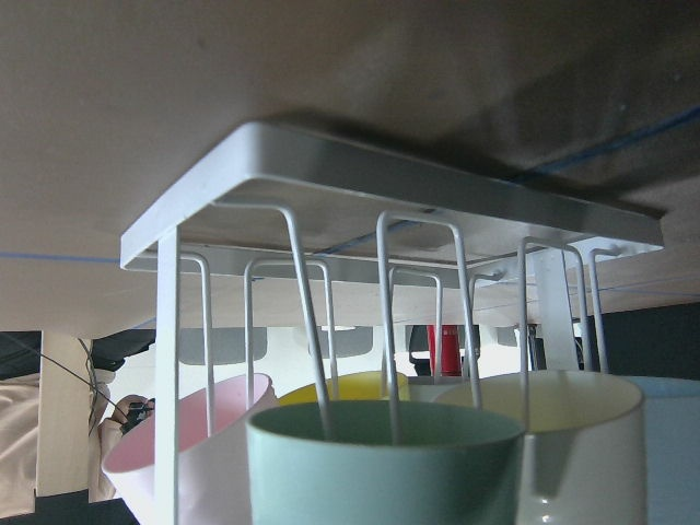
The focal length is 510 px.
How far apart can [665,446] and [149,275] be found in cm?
27.9

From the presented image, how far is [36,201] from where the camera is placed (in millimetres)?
175

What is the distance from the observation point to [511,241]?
28.4 centimetres

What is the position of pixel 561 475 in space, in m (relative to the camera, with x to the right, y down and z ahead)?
(0.065, 0.064, 0.156)

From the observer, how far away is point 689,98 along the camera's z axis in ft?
0.426

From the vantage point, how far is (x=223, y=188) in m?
0.132

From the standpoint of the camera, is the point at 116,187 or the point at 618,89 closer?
the point at 618,89

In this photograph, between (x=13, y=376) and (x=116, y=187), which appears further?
(x=13, y=376)

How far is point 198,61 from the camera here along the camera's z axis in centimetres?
10.2

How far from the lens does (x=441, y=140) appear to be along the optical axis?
146mm

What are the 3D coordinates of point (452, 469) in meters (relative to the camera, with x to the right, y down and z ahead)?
(0.022, 0.044, 0.111)

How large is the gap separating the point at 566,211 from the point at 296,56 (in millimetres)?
144

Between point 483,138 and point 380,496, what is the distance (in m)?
0.099

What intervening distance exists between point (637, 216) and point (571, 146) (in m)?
0.110

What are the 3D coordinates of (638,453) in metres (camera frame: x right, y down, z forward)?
(0.094, 0.061, 0.165)

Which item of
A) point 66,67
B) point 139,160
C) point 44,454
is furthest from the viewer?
point 44,454

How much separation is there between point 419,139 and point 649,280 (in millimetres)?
454

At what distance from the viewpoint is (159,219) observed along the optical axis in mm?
176

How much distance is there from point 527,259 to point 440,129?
20.7cm

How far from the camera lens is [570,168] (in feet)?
0.575

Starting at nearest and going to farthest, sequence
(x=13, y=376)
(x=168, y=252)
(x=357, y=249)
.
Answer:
1. (x=168, y=252)
2. (x=357, y=249)
3. (x=13, y=376)

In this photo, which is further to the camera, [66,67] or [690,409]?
[690,409]

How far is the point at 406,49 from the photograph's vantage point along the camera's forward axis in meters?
0.102
